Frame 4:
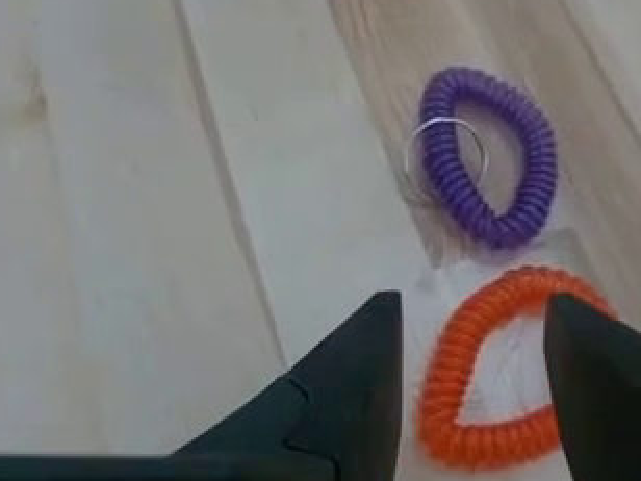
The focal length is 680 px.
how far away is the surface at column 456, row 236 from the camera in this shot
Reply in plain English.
It's roughly 18.0 centimeters from the lens.
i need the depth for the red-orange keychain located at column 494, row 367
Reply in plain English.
Looks like 16.6 centimeters.
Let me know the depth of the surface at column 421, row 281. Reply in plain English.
17.5 centimeters, roughly.
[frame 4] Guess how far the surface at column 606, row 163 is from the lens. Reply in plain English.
18.9 centimeters.
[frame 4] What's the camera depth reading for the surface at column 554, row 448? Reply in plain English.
Roughly 15.8 centimeters from the viewpoint.
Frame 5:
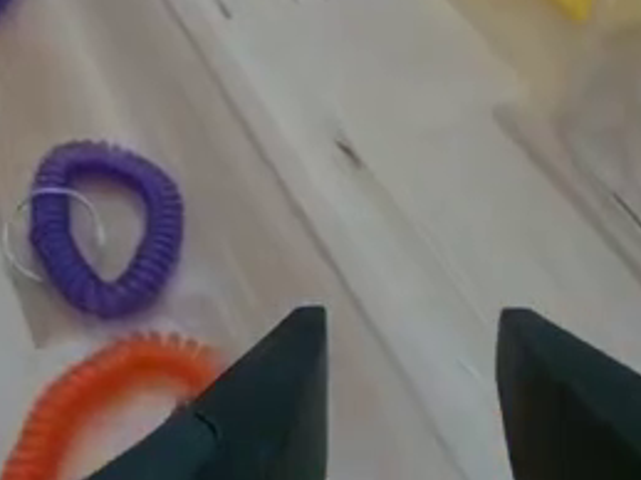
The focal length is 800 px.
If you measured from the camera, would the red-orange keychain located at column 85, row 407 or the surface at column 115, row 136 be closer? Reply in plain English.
The closer one is the red-orange keychain located at column 85, row 407.
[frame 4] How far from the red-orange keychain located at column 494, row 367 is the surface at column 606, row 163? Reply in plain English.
That's roughly 7.1 centimeters.
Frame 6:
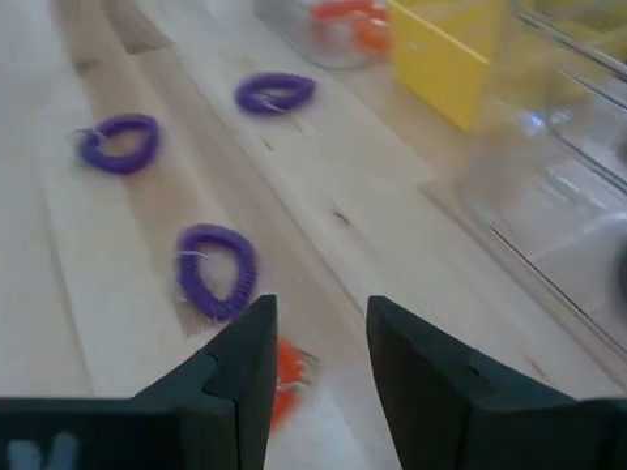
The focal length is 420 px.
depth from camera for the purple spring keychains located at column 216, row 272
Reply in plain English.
Close to 20.9 centimeters.
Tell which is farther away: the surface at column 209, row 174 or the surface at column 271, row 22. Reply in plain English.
The surface at column 271, row 22 is the farther one.
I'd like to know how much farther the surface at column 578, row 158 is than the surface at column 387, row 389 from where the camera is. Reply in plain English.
The surface at column 578, row 158 is farther by 18.3 centimeters.
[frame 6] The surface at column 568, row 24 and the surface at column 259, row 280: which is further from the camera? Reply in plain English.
It would be the surface at column 568, row 24.
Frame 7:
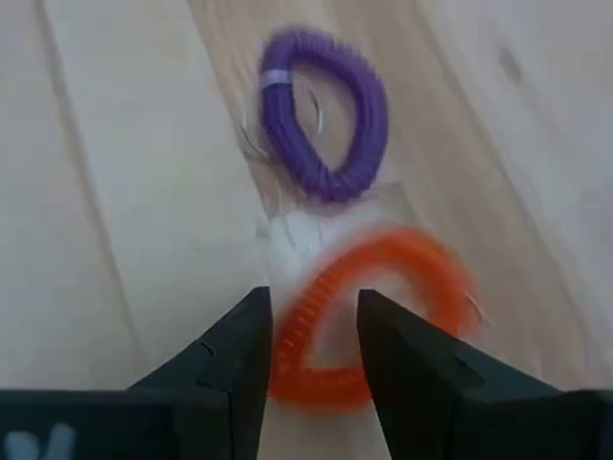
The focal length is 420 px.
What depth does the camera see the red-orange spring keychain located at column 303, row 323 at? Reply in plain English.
It's 10.3 centimeters away.
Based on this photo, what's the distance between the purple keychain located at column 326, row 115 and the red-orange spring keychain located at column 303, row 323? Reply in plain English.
It comes to 6.3 centimeters.
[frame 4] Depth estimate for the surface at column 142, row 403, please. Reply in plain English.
It's 16.4 centimeters away.
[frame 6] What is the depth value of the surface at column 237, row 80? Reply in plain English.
Close to 31.6 centimeters.
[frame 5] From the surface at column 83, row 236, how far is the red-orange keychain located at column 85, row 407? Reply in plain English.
Roughly 4.9 centimeters in a straight line.
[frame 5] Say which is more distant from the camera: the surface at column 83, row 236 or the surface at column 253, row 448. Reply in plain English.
That's the surface at column 83, row 236.
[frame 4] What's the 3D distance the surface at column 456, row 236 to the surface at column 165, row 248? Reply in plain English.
My estimate is 7.6 centimeters.
